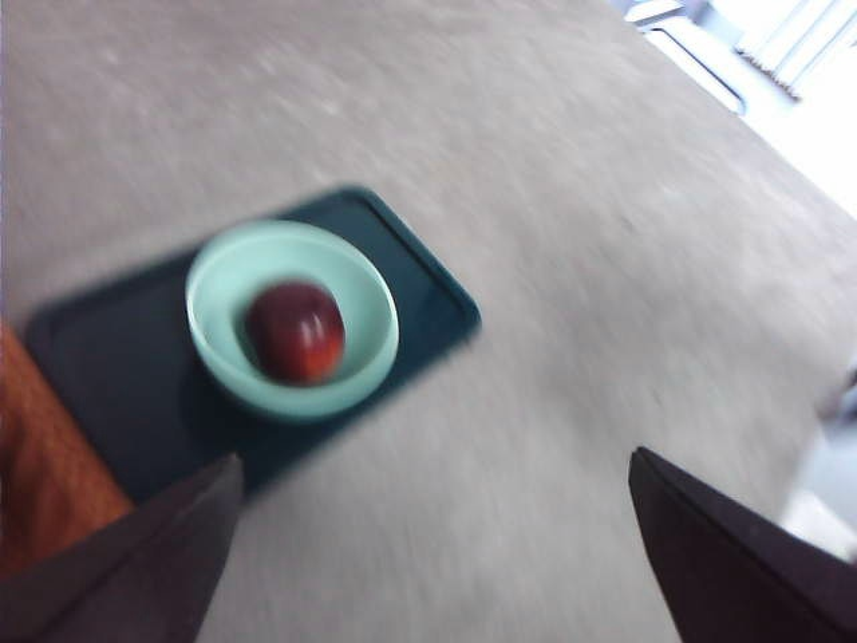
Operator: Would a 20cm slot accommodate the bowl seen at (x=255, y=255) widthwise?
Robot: yes
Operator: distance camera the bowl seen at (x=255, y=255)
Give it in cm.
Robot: 38.5cm
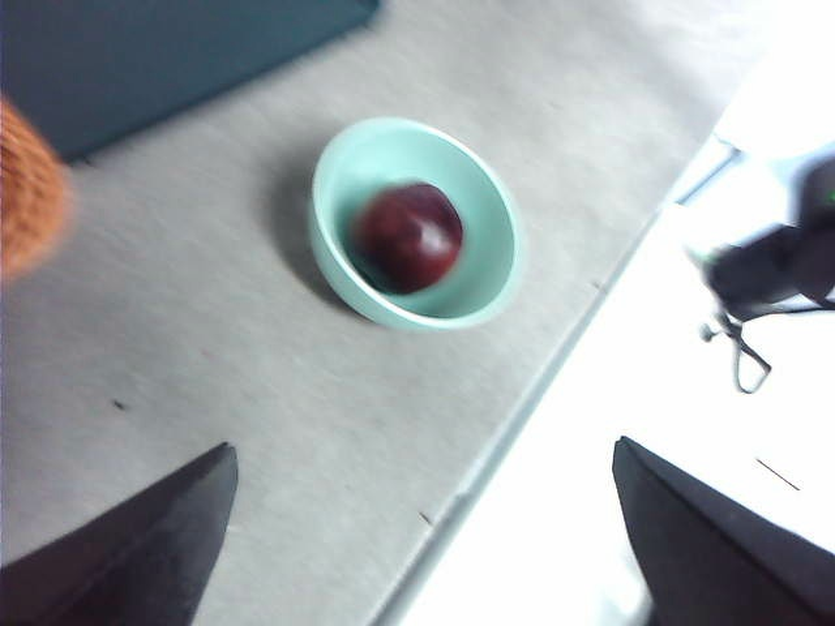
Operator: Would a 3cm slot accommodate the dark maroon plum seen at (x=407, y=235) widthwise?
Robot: no
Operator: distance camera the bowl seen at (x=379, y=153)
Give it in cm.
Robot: 33.6cm
